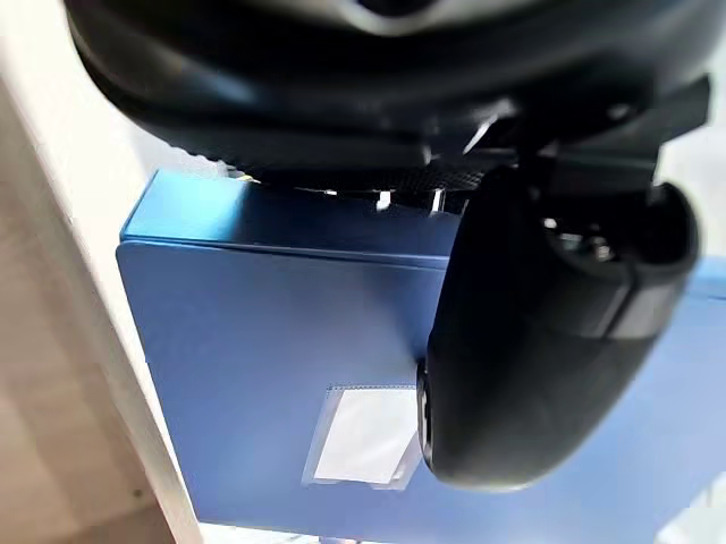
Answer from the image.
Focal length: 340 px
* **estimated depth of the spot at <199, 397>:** 12.2 centimeters
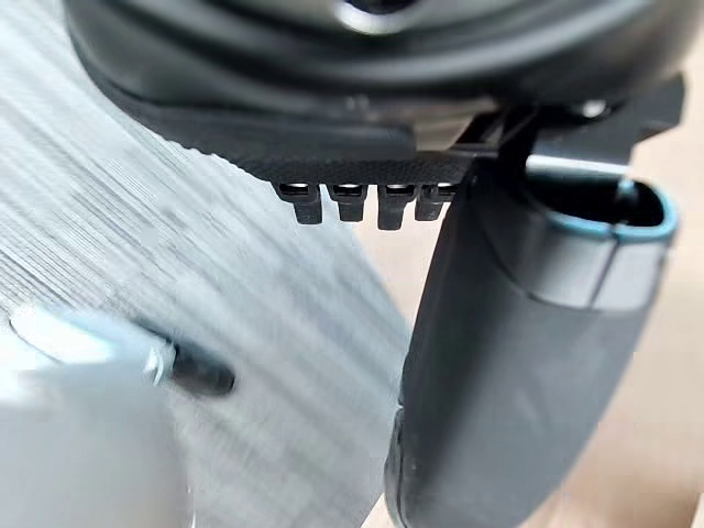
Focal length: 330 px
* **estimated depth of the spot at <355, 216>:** 16.3 centimeters
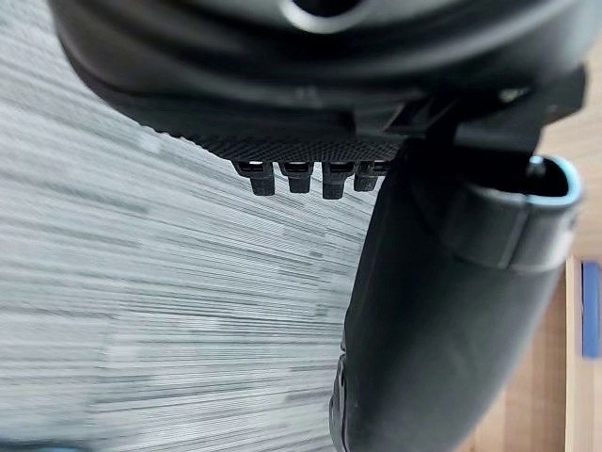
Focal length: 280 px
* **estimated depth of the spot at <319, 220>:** 87.8 centimeters
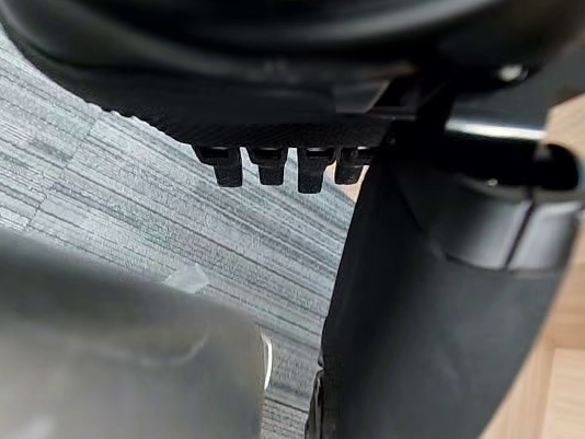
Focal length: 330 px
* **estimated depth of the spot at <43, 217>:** 41.0 centimeters
